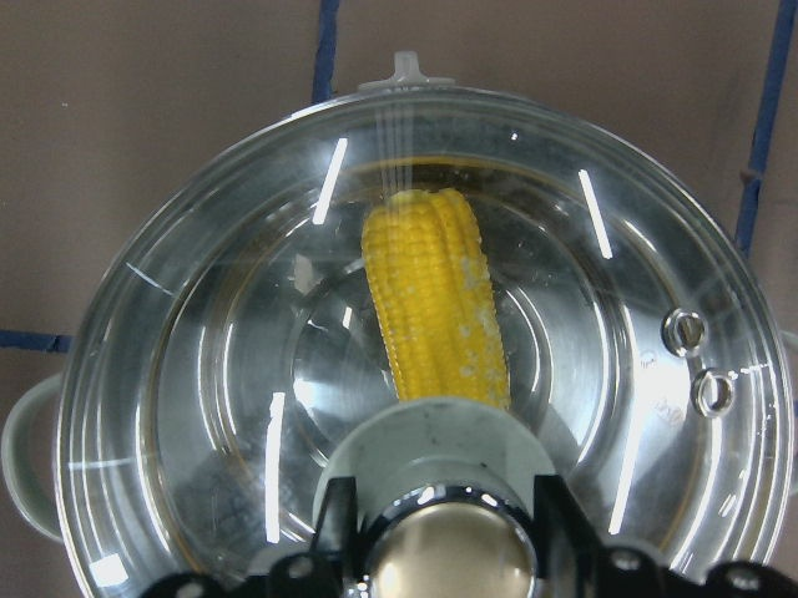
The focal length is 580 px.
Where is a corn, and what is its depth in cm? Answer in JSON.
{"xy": [425, 261], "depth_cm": 22.5}
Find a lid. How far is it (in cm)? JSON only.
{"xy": [228, 361], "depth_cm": 26.2}
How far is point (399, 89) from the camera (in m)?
0.19
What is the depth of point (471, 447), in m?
0.16
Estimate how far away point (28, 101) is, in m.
0.30
